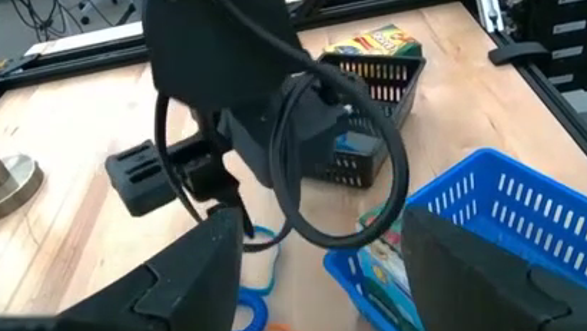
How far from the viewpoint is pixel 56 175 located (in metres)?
0.526

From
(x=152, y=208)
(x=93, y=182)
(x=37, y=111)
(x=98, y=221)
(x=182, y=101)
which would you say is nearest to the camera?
(x=182, y=101)

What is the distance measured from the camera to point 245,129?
0.772ft

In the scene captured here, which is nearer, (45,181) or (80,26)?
(45,181)

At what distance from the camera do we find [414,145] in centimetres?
44.4

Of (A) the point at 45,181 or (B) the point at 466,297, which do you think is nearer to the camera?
(B) the point at 466,297

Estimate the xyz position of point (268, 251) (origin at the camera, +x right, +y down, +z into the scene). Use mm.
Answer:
(-21, 69, 378)

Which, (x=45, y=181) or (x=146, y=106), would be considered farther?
(x=146, y=106)

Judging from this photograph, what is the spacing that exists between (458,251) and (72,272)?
1.313 feet

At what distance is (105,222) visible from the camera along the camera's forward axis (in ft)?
1.461

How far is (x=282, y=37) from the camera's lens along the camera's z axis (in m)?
0.193

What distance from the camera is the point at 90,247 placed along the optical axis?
423 millimetres

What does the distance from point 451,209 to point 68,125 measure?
1.652ft

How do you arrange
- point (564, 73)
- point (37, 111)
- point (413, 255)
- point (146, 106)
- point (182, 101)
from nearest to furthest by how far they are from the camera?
point (413, 255), point (182, 101), point (146, 106), point (37, 111), point (564, 73)

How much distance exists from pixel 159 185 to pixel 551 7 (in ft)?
2.110

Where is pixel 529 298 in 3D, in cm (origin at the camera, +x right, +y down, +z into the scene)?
(3.2, 1.8, 6.4)

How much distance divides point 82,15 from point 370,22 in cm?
300.1

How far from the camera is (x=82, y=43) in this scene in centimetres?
79.6

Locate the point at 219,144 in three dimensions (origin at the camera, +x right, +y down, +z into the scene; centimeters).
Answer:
(-4.5, -1.3, 28.4)

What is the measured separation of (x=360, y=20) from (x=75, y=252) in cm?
48.6

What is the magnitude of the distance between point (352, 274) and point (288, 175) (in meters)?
0.091

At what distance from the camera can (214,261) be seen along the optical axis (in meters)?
0.080

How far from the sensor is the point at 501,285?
0.069 m
